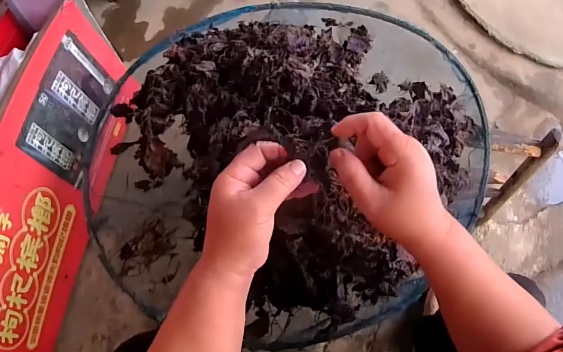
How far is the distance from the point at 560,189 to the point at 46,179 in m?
1.419

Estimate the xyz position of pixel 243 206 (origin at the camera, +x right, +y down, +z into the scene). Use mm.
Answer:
(-32, 26, 328)

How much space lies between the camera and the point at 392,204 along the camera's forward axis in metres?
0.322

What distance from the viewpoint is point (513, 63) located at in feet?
3.655

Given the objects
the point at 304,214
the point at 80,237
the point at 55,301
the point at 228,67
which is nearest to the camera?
the point at 304,214

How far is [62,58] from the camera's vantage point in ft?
2.531

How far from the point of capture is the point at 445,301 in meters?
0.345

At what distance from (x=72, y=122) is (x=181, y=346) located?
0.720m

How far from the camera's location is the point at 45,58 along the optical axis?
719mm

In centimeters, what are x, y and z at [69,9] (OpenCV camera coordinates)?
(-52.0, -37.5, 76.4)

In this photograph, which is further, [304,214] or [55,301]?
[55,301]

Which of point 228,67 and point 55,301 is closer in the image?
point 228,67

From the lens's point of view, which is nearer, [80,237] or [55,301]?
[55,301]

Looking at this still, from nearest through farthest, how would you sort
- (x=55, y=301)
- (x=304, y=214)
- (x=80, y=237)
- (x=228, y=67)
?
(x=304, y=214)
(x=228, y=67)
(x=55, y=301)
(x=80, y=237)

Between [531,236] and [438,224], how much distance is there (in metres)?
0.831

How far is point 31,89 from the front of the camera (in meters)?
0.699

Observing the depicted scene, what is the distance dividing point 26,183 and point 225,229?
633 mm

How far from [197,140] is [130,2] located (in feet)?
3.293

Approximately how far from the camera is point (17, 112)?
67.4 cm

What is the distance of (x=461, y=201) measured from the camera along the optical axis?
1.819 ft

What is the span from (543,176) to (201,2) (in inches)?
50.93

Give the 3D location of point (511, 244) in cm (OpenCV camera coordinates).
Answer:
(62.7, 21.7, 92.3)

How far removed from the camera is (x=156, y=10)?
1247 millimetres
